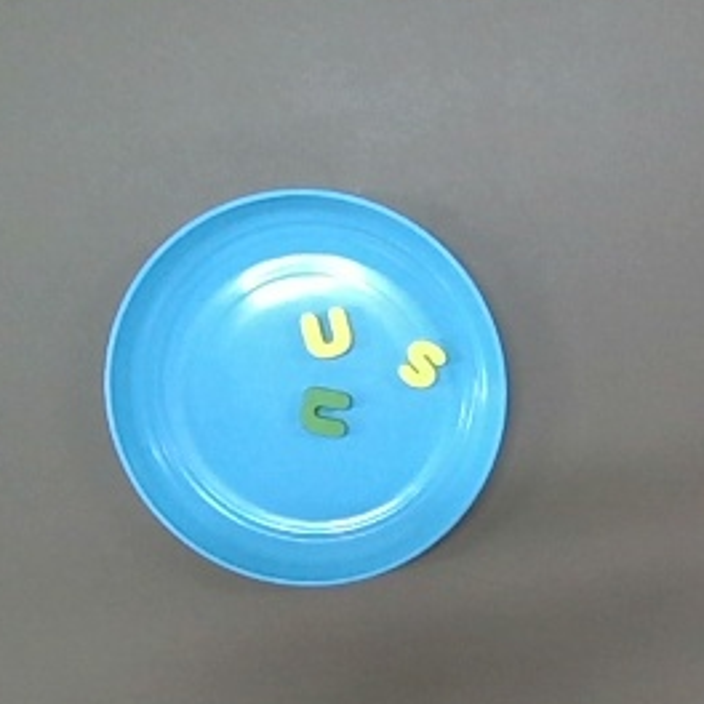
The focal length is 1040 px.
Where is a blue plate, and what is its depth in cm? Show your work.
Pixel: (308, 361)
Edge pixels: (164, 246), (446, 529)
Size in pixels = √((446 - 164)² + (529 - 246)²) = 400 px
Real size ≈ 19.7 cm
Depth = focal length × real size / size in pixels = 1040 × 19.7 / 400 = 51.2 cm
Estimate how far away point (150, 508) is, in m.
0.517
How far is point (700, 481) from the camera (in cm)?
55.2
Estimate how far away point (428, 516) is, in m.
0.529
